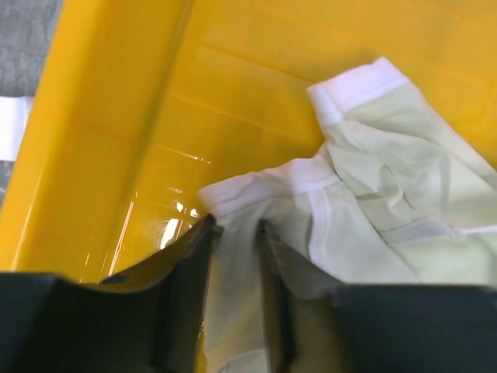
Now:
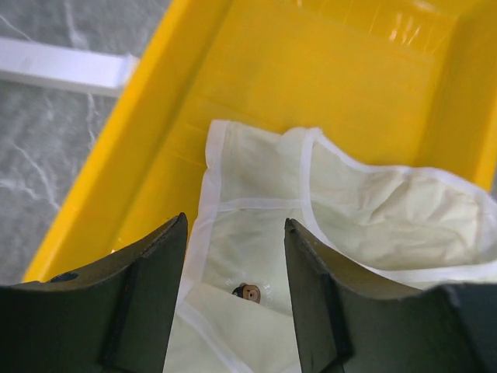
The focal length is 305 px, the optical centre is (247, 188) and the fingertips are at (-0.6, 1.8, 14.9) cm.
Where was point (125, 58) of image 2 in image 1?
[19, 99]
